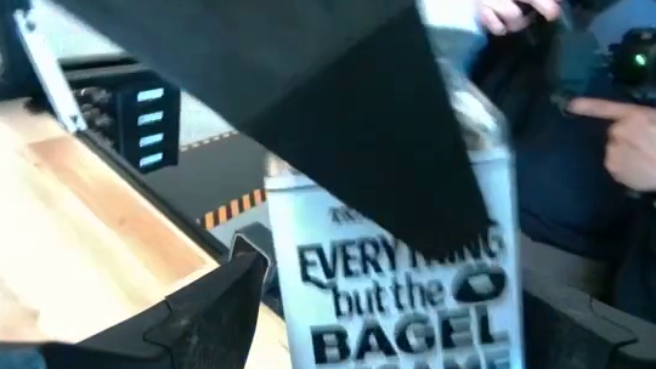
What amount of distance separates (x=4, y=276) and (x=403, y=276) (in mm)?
362

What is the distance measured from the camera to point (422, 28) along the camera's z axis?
54 millimetres

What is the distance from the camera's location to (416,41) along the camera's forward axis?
0.178ft

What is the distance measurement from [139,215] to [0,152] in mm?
182

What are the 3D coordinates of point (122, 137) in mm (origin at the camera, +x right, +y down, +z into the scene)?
(-342, -78, 647)

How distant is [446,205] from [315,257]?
2.4 cm

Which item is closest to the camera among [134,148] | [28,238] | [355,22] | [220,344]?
[355,22]

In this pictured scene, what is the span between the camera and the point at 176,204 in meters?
0.419

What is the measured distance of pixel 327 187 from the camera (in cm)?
5.9

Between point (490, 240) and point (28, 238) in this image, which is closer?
point (490, 240)

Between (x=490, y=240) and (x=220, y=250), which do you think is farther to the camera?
(x=220, y=250)

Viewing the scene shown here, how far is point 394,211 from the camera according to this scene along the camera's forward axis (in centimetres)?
6.3

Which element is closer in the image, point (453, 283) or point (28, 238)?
point (453, 283)

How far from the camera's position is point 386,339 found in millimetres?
70

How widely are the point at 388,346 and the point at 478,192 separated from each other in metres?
0.032

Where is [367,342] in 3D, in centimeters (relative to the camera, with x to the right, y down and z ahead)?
(0.7, 2.9, 7.0)

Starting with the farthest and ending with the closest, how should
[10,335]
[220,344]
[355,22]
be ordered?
[10,335]
[220,344]
[355,22]

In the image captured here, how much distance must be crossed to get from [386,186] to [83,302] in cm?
32.7

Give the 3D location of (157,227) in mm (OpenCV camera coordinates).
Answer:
(-170, 43, 386)

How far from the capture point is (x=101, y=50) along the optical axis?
2.135 ft

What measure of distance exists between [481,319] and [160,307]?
5.8 centimetres

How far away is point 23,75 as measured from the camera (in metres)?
0.497

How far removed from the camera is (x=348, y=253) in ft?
0.227
